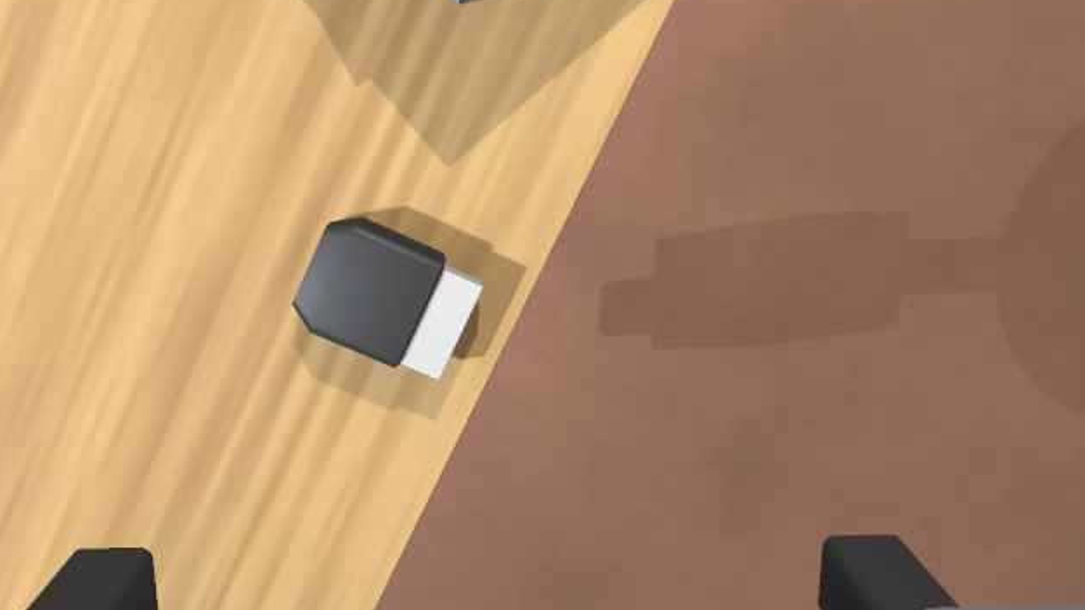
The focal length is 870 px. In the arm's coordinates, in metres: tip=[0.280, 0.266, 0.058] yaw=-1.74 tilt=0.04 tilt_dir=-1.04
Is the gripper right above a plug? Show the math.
Plug: pixel (385, 297)
Where the gripper would land: (475, 366)
Gap right in the image ≈ -0.020 m
Gap up in the image ≈ 0.021 m
Image right, in the arm's axes = (cos(yaw), sin(yaw)) = (cos(-1.74), sin(-1.74)) = (-0.168, -0.986)
Image up, in the arm's axes = (-sin(yaw), cos(yaw)) = (0.986, -0.168)
Move = gap right × image right + gap up × image up = -0.020 × (-0.168, -0.986) + 0.021 × (0.986, -0.168) = (0.024, 0.016) m
New position = tip + move = (0.280, 0.266) + (0.024, 0.016) = (0.304, 0.282) m
Length of the move = √(0.024² + 0.016²) = 0.029 m
Lined up (within 0.02 m)? 0.029 ≥ 0.02, so no
